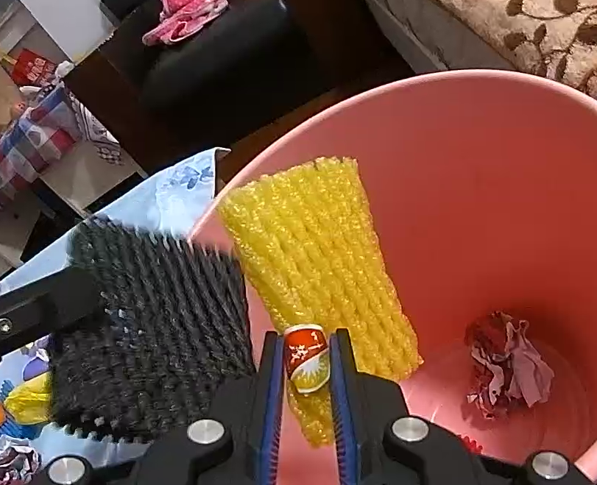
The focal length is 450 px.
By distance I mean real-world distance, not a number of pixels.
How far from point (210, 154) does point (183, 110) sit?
1.107 metres

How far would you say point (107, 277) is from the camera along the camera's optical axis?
0.537 ft

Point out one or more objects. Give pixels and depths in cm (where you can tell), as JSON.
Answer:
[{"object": "black foam net", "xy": [157, 336]}, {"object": "small orange-and-white wrapper", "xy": [308, 362], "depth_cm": 11.5}, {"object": "yellow foam net", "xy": [319, 270]}]

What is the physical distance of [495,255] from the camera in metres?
0.263

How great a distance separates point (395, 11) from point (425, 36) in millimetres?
198

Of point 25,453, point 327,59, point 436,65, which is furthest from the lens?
point 327,59

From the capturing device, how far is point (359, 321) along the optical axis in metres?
0.131

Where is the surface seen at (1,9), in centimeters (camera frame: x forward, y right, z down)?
(161.2, -143.4, -110.4)

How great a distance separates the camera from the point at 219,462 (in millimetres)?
75

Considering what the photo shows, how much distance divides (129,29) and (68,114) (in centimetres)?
36.8

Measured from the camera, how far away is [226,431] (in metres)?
0.079

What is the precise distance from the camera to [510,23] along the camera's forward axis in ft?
0.901

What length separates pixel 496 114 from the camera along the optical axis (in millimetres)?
198

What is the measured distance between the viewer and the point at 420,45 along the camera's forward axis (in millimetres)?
722

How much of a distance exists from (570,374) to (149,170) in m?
1.510

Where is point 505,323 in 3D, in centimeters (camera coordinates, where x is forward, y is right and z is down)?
(29.2, 14.5, 5.8)

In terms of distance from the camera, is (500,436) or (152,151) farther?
(152,151)

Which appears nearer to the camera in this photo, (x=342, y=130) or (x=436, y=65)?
(x=342, y=130)
